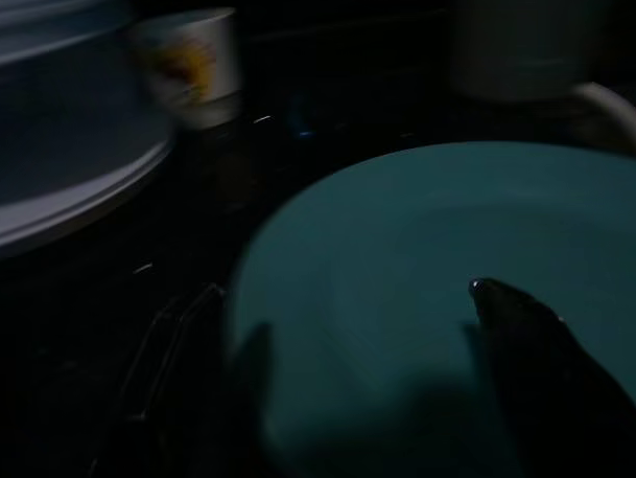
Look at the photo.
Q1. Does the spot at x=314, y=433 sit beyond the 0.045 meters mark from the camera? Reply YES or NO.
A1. YES

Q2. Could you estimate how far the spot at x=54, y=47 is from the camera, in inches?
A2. 8.3 inches

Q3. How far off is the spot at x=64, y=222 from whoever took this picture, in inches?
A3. 9.5 inches

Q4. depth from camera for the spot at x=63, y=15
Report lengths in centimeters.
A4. 21.1 centimeters

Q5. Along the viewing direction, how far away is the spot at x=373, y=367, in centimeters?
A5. 13.2 centimeters

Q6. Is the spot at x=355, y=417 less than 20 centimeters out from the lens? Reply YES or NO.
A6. YES

